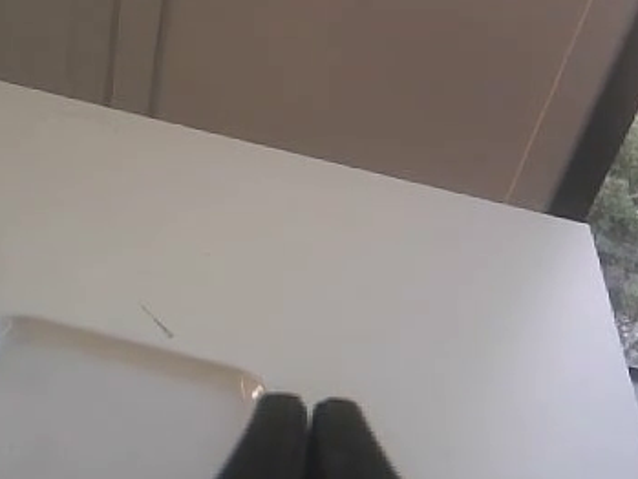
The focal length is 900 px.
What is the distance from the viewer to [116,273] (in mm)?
678

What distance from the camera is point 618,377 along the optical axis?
2.267 feet

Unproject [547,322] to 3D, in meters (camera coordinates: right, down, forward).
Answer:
(0.184, 0.067, 0.730)

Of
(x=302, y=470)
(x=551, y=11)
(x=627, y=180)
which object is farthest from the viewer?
(x=627, y=180)

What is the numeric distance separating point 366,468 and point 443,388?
1.836 feet

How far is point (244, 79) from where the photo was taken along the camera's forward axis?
1.12 meters

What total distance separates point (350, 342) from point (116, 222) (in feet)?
0.72

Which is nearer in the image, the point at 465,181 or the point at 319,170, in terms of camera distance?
the point at 319,170

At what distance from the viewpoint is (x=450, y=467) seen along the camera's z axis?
0.59 meters

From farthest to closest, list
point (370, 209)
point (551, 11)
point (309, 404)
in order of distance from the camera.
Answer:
point (551, 11) > point (370, 209) > point (309, 404)

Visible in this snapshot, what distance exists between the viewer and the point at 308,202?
2.653 ft

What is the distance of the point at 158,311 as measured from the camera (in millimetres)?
652

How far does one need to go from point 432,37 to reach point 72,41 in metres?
0.45

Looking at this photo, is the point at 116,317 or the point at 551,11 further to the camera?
the point at 551,11

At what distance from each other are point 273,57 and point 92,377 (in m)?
0.60

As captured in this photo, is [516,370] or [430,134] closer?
[516,370]

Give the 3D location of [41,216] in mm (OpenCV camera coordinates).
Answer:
(-221, -18, 717)

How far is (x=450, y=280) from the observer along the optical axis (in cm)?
75.2

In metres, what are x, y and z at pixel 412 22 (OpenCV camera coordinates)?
(0.110, -0.256, 1.061)

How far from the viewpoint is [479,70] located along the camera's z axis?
3.577 ft

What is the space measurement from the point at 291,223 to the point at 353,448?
678 mm

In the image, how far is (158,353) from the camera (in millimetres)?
608

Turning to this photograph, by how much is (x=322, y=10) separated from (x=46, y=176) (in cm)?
43.6
